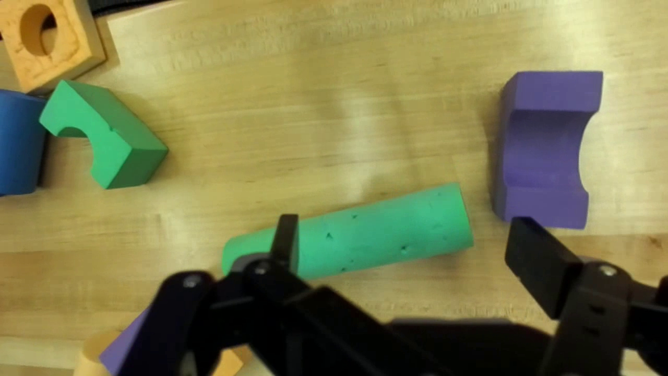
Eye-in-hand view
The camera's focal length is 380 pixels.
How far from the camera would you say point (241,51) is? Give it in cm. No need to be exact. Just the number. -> 27
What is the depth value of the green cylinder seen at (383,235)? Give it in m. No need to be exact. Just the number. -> 0.22
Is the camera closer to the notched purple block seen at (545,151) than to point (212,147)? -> yes
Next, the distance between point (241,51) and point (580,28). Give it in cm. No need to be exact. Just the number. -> 21
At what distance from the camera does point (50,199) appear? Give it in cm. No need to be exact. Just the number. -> 33
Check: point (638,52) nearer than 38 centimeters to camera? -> yes
